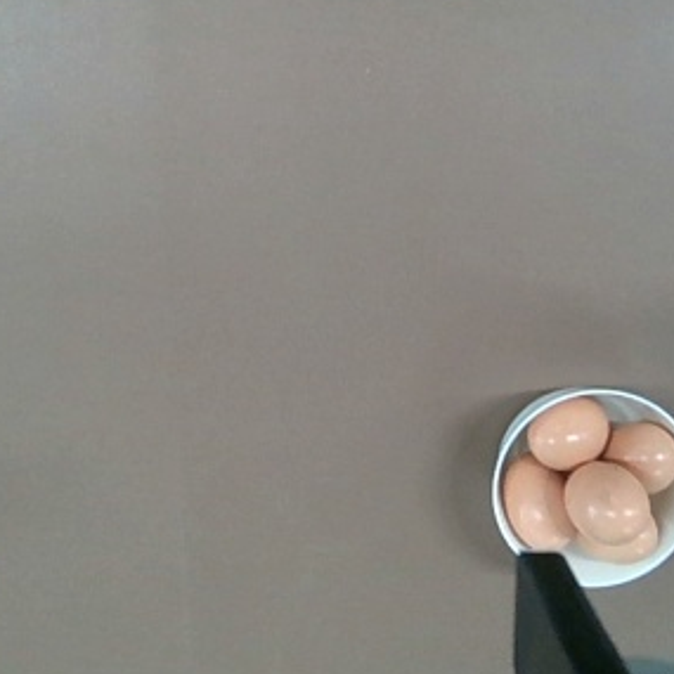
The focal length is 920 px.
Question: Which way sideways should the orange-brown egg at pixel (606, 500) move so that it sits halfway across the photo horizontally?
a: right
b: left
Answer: b

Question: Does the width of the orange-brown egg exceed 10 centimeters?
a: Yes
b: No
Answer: b

